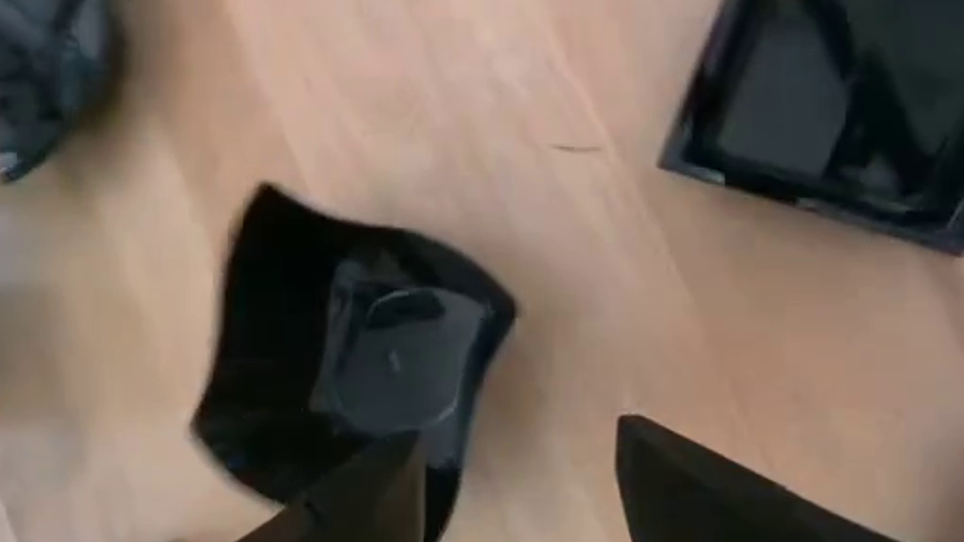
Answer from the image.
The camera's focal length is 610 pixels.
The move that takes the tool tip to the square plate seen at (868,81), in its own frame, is 76 millimetres to the right, 61 millimetres up and 41 millimetres forward.
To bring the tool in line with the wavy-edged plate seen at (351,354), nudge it left.
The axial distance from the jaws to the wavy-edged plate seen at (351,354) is 68 millimetres.
